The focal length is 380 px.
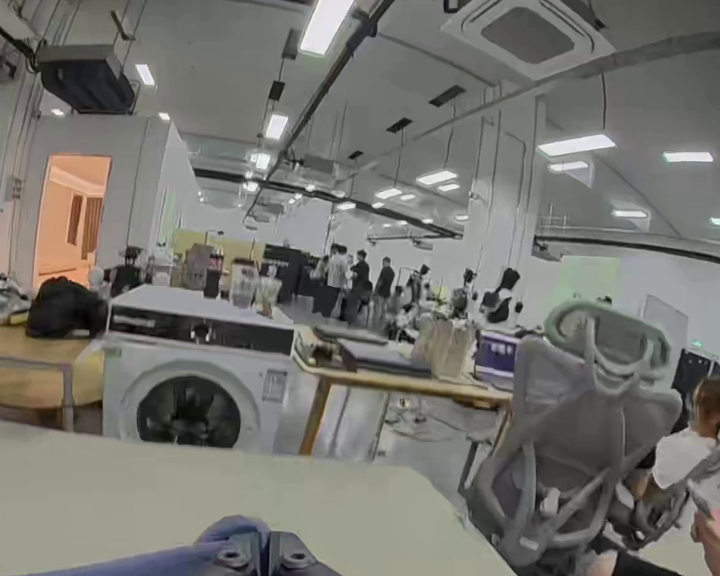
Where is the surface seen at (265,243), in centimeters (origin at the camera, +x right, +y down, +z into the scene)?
(-182.4, -92.1, 735.2)

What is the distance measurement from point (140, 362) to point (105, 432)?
0.280m

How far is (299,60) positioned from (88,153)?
4.151m

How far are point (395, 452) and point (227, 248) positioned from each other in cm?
541.9

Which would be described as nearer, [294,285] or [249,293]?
[249,293]

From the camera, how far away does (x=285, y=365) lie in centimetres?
113.1

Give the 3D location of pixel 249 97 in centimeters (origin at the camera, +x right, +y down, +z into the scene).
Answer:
(-206.4, -414.0, 729.7)

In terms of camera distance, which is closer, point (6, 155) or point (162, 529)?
point (162, 529)

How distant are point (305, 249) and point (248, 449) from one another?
268.82 inches

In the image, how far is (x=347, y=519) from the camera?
0.656m

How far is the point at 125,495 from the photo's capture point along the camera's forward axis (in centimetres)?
51.2

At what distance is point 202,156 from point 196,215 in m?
1.408

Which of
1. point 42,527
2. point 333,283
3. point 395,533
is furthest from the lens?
point 333,283

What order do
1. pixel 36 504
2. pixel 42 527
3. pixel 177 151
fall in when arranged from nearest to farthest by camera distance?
1. pixel 42 527
2. pixel 36 504
3. pixel 177 151

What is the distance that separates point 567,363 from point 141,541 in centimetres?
100.2

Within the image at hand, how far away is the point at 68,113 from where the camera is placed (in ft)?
14.607

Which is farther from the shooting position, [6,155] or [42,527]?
[6,155]

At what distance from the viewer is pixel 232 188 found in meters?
7.574

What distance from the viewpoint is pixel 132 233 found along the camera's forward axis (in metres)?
5.061

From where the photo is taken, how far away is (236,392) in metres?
1.087

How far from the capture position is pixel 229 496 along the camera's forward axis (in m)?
0.620

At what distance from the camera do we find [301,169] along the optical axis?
8.069 metres

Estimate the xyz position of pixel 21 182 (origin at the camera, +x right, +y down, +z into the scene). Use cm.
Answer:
(-494.6, -201.8, 411.1)
